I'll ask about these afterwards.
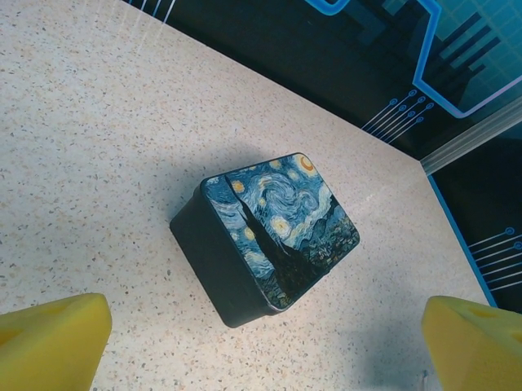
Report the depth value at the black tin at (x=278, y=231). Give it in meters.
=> Measured from the camera, the black tin at (x=278, y=231) is 0.294m away.
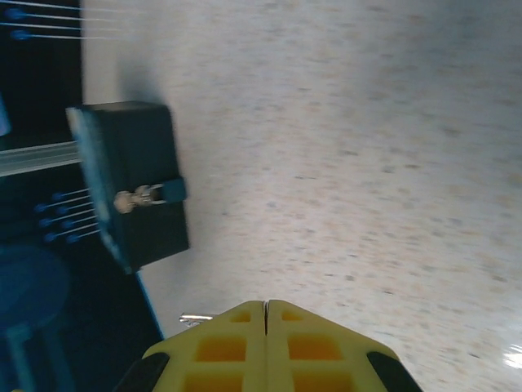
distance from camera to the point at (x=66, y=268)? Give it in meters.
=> The point at (x=66, y=268) appears at a camera distance of 0.686m.
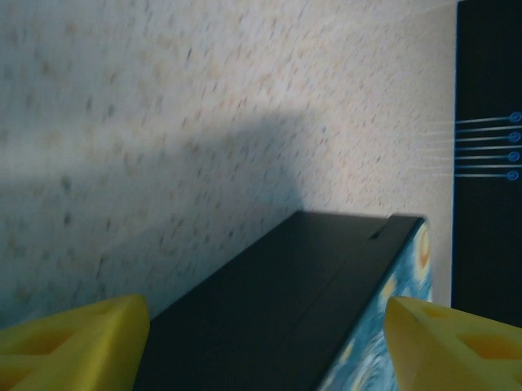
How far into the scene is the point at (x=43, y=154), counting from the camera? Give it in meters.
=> The camera is separated from the point at (x=43, y=154) by 0.097m.
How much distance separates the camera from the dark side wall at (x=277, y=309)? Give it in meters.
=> In camera coordinates, the dark side wall at (x=277, y=309) has a depth of 0.114m.
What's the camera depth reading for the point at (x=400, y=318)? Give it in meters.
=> From the viewpoint of this photo, the point at (x=400, y=318) is 0.083m away.
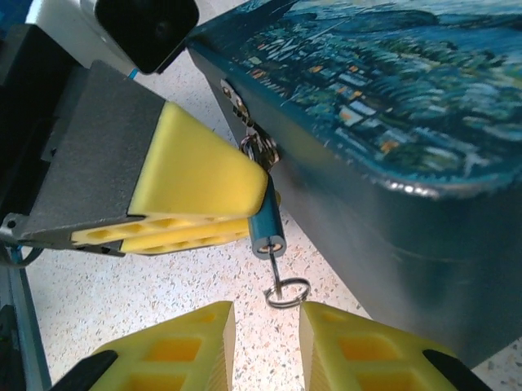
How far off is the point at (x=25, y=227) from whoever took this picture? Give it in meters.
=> The point at (x=25, y=227) is at a depth of 0.098m.
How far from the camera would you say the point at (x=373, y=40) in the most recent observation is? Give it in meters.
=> The camera sees the point at (x=373, y=40) in the most recent observation at a depth of 0.087m.
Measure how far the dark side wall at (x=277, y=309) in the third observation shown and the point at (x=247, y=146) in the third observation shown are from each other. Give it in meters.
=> From the dark side wall at (x=277, y=309) in the third observation shown to the point at (x=247, y=146) in the third observation shown it is 0.086m.
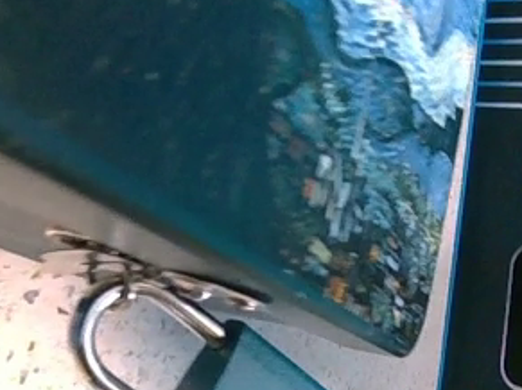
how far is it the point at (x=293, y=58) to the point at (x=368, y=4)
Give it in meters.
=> The real-world distance between the point at (x=293, y=58) and the point at (x=368, y=4) is approximately 0.028m.
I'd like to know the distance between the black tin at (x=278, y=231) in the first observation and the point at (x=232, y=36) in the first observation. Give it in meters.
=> A straight line from the black tin at (x=278, y=231) in the first observation to the point at (x=232, y=36) in the first observation would be 0.415m long.
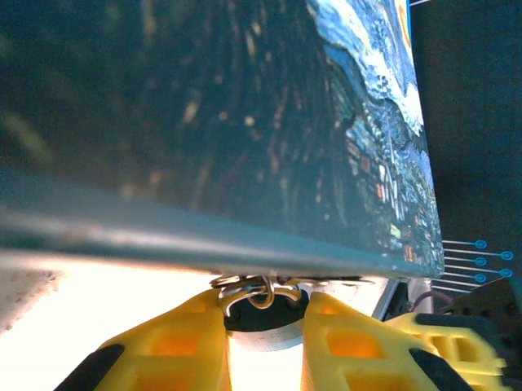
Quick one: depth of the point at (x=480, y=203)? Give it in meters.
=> Relative to the camera, the point at (x=480, y=203) sits at a depth of 0.557m.
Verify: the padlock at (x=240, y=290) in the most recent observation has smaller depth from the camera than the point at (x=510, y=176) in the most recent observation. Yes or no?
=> yes
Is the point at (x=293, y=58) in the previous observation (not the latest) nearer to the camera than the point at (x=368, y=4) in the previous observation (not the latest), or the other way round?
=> When the point at (x=368, y=4) in the previous observation (not the latest) and the point at (x=293, y=58) in the previous observation (not the latest) are compared by distance to the camera, the closer is the point at (x=293, y=58) in the previous observation (not the latest).
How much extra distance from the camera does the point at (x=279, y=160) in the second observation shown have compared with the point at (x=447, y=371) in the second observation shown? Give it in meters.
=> Seen from the camera, the point at (x=279, y=160) in the second observation shown lies further off than the point at (x=447, y=371) in the second observation shown by about 0.058m.
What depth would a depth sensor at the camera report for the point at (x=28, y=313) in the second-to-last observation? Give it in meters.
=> Measured from the camera, the point at (x=28, y=313) in the second-to-last observation is 0.152m away.
